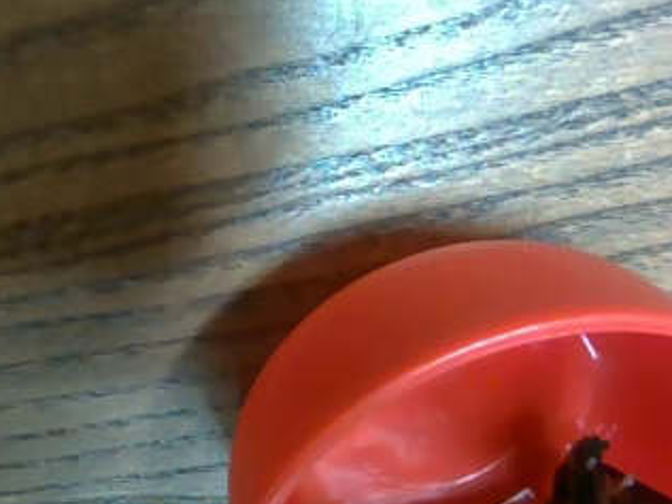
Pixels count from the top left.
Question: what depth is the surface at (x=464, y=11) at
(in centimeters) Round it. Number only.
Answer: 9

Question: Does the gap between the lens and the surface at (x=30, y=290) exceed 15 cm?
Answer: Nope.

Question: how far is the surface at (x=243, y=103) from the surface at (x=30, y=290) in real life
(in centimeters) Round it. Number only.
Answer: 4

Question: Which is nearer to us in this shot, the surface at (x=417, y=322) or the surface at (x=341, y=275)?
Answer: surface at (x=417, y=322)

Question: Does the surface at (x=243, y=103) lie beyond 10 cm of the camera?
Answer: Nope.

